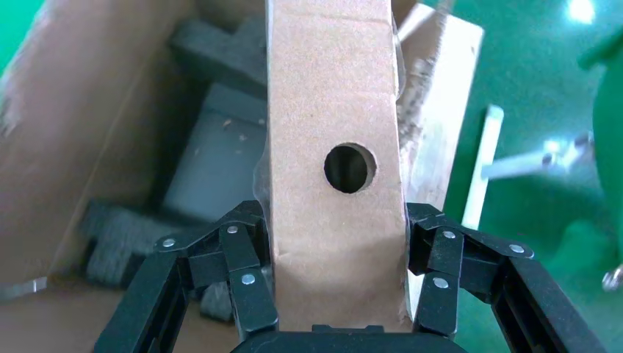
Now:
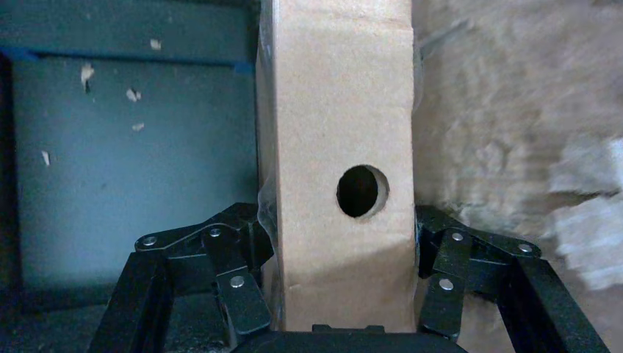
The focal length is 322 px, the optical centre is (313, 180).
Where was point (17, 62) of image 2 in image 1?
[203, 110]
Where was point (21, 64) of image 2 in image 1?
[204, 111]
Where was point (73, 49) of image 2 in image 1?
[227, 112]
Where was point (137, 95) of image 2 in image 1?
[245, 137]
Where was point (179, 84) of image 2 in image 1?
[264, 139]
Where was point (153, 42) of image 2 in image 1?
[260, 118]
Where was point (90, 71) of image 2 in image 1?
[229, 121]
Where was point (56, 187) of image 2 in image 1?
[193, 167]
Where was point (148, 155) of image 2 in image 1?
[237, 167]
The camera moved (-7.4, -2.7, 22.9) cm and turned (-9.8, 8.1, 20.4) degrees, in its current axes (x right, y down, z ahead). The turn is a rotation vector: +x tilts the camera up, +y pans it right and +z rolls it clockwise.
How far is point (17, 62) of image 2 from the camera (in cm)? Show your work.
In image 1: (203, 110)
Lens distortion: small
Without the rotation = (203, 110) rotated by (9.8, -8.1, -20.4) degrees = (113, 101)
Disparity in x = 113 - 17 = 96 px
Pixels from centre = 113 - 313 = -200 px
Depth = (focal length * move right - pixels from centre * move ahead) / disparity = (322 * (-7.4) - (-200) * 22.9) / 96 = (-2382.8 - (-4580)) / 96 = 2197.2 / 96 = 22.9 cm
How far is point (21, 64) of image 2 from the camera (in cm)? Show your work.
In image 1: (204, 111)
Lens distortion: small
Without the rotation = (204, 111) rotated by (9.8, -8.1, -20.4) degrees = (115, 102)
Disparity in x = 115 - 21 = 94 px
Pixels from centre = 115 - 313 = -198 px
Depth = (focal length * move right - pixels from centre * move ahead) / disparity = (322 * (-7.4) - (-198) * 22.9) / 94 = (-2382.8 - (-4534.2)) / 94 = 2151.4 / 94 = 22.9 cm
